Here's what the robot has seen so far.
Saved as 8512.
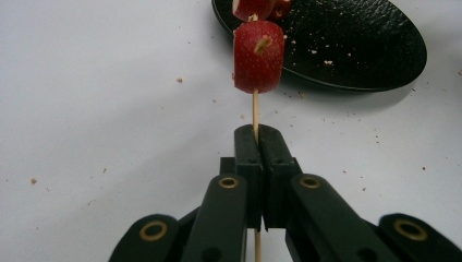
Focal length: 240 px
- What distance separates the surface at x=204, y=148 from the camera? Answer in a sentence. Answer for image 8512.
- The distance between the lens and the surface at x=204, y=148 is 152 mm.
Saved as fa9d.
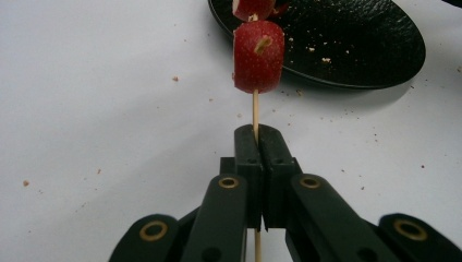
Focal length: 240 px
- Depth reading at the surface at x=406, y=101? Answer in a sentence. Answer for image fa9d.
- The camera sees the surface at x=406, y=101 at a depth of 204 mm.
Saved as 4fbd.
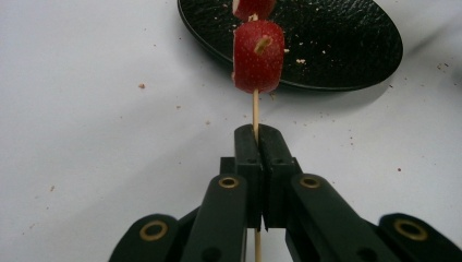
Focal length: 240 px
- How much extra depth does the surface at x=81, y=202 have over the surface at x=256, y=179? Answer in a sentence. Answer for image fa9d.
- The surface at x=81, y=202 is more remote from the camera than the surface at x=256, y=179 by 47 mm.
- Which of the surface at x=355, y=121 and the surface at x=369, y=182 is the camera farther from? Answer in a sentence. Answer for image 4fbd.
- Of the surface at x=355, y=121 and the surface at x=369, y=182, the camera is farther from the surface at x=355, y=121.
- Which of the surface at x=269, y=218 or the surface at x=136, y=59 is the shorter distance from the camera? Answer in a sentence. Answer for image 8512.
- In the depth comparison of the surface at x=269, y=218 and the surface at x=136, y=59, the closer one is the surface at x=269, y=218.
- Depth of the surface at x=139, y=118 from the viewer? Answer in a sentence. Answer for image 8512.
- Seen from the camera, the surface at x=139, y=118 lies at a depth of 157 mm.
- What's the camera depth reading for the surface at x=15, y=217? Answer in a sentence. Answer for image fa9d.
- The surface at x=15, y=217 lies at roughly 114 mm from the camera.
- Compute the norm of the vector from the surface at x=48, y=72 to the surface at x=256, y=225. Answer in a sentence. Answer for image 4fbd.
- Between the surface at x=48, y=72 and the surface at x=256, y=225, the distance is 180 mm.
